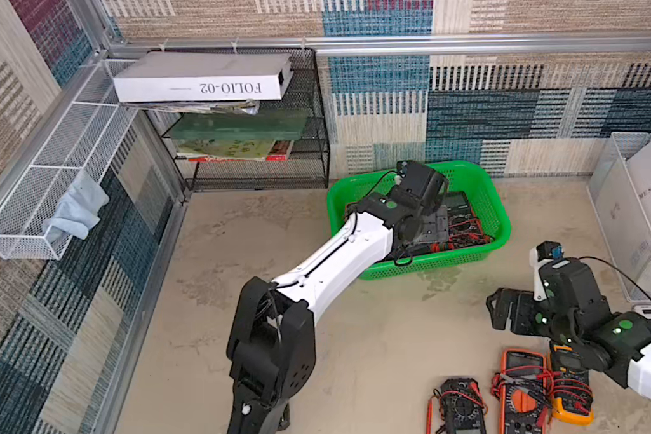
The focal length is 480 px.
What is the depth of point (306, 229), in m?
1.154
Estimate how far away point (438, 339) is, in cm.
96.2
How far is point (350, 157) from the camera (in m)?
1.213
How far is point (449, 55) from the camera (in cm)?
100.8
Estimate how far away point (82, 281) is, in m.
0.887
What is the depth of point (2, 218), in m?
0.666
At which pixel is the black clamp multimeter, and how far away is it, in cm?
(462, 399), 83.9 cm
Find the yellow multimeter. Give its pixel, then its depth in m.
(572, 393), 0.842 m
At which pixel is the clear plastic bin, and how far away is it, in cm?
(647, 272), 95.0 cm
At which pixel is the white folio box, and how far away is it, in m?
(147, 73), 0.849 m
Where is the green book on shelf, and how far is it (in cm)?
(196, 128), 98.3 cm
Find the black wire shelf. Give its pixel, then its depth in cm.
(228, 119), 101.5 cm
